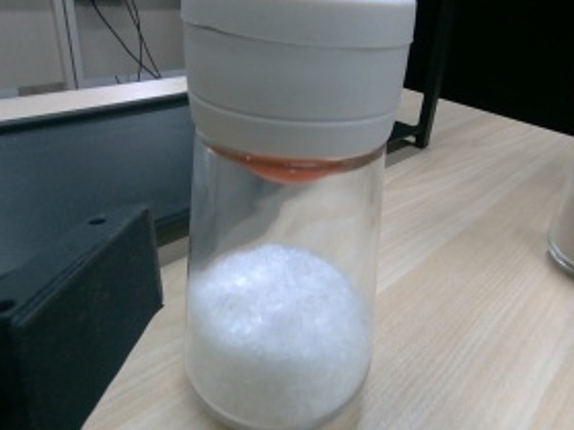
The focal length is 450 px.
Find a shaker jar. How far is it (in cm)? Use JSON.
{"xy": [287, 204], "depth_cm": 9.8}
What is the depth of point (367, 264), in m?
0.12
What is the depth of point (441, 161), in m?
0.34
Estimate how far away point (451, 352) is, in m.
0.17
